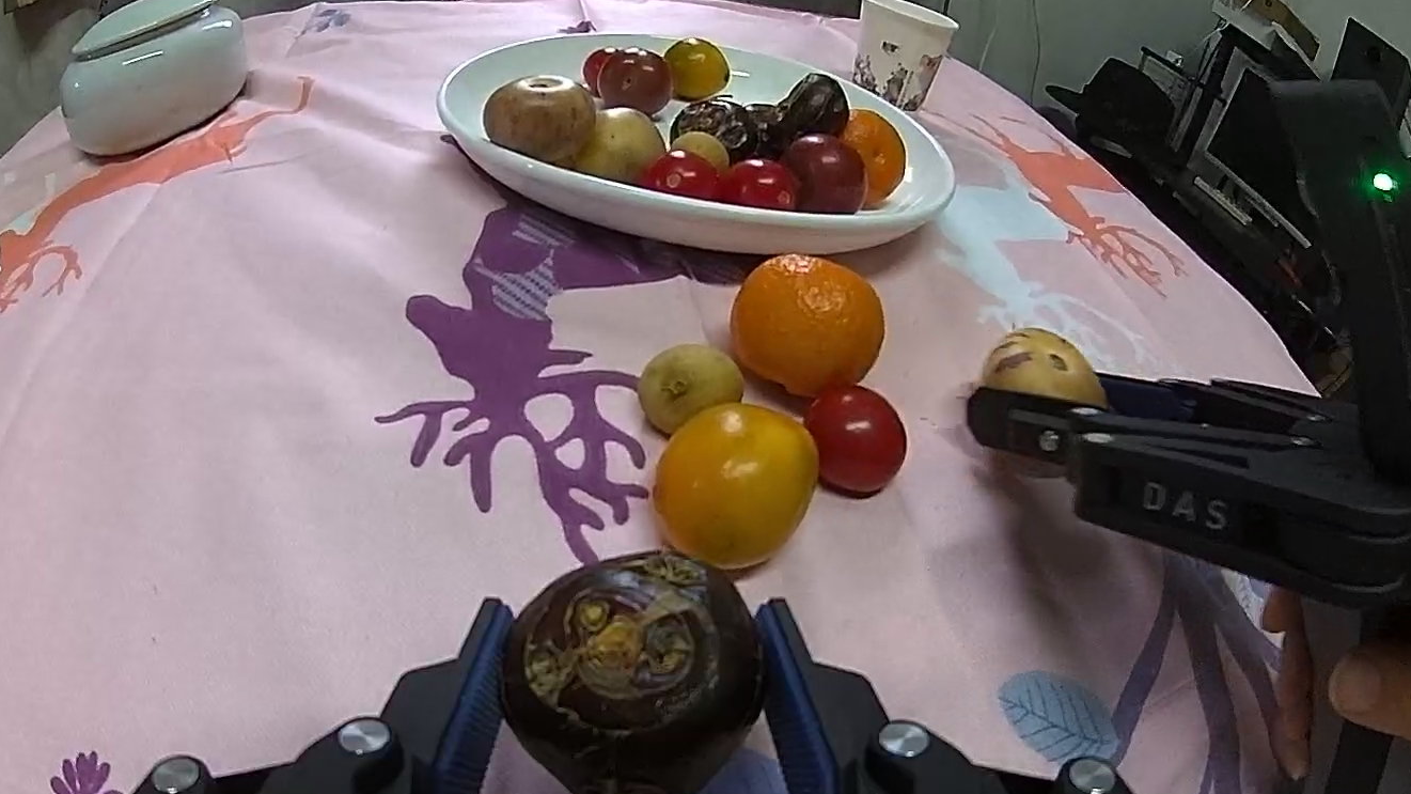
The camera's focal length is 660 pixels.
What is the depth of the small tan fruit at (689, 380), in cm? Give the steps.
True size ≈ 2.7 cm
Endpoints: (640, 405), (731, 360)
Apparent size = √((731 - 640)² + (405 - 360)²) = 102 px
Distance = focal length × true size / apparent size = 660 × 2.7 / 102 = 17.5 cm
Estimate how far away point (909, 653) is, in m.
0.148
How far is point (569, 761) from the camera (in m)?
0.094
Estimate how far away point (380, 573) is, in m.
0.149
